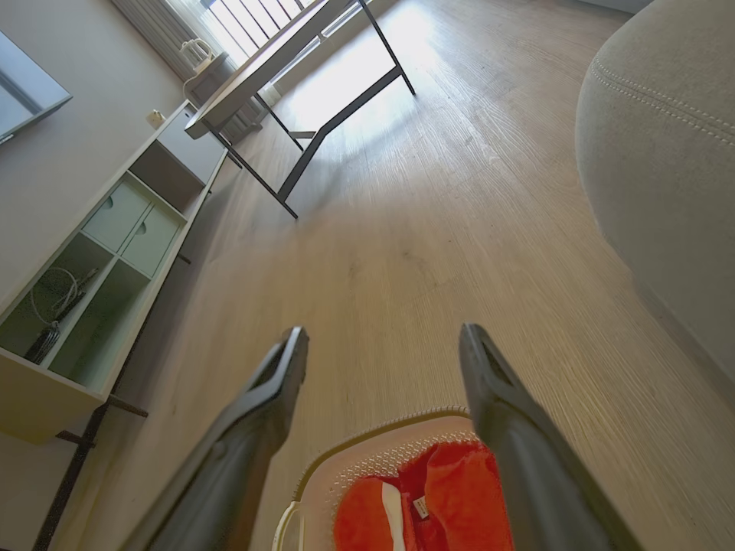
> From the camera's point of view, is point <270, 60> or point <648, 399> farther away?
point <270, 60>
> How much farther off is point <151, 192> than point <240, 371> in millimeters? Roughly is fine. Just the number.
638
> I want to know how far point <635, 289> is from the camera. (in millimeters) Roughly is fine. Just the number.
537
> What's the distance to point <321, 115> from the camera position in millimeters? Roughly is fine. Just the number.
2148
